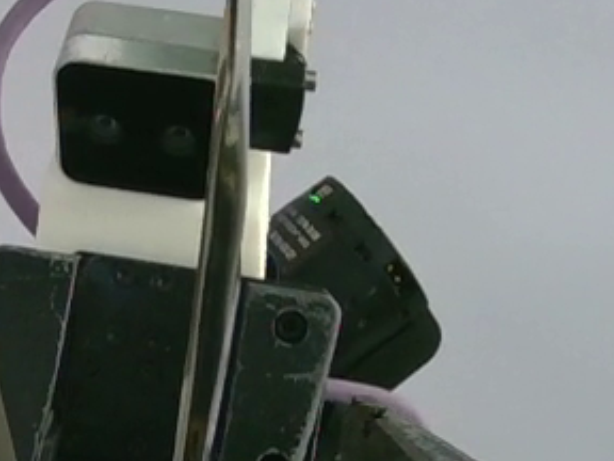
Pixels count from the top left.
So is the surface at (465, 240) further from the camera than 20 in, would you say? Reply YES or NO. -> YES
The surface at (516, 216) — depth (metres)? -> 0.72
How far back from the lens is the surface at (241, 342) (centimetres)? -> 21
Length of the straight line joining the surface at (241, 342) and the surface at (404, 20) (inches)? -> 20
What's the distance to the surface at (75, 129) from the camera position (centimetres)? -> 22
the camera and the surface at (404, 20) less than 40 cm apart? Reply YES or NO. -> NO
